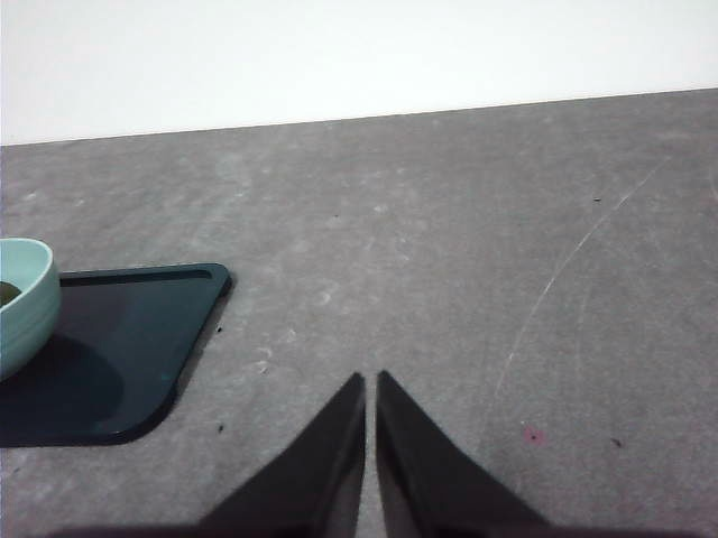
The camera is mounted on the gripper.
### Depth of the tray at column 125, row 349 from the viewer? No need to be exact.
33cm

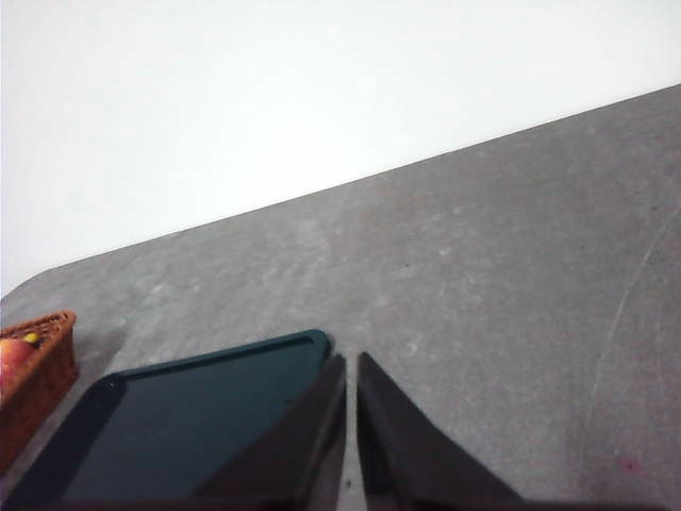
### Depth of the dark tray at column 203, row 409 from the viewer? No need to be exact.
41cm

